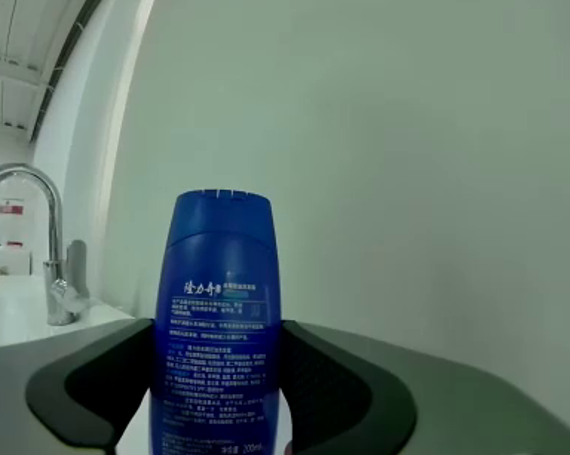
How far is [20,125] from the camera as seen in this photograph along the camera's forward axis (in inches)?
70.81

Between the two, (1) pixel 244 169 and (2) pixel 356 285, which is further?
(1) pixel 244 169

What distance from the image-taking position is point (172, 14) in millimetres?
519

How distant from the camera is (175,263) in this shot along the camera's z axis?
0.270ft

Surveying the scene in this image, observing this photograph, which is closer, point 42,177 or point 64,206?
point 42,177

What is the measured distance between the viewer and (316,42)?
30.9 centimetres

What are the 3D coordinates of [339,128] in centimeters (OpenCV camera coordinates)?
(7.7, -13.2, 29.5)

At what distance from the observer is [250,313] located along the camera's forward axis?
82 millimetres

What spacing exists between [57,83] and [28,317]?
2793 millimetres

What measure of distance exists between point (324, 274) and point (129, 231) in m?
0.49

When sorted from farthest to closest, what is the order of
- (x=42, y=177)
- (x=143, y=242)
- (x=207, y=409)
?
(x=143, y=242)
(x=42, y=177)
(x=207, y=409)

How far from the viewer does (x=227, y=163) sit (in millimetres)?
368

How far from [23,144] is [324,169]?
4838mm

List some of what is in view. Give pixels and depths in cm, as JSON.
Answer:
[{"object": "blue bottle", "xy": [220, 375], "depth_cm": 7.1}]

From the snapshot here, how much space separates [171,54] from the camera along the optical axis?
48.5cm

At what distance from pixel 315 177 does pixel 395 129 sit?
118mm

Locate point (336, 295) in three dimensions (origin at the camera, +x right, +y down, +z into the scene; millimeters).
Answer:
(65, 84, 284)

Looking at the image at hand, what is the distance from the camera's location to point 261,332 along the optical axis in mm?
84
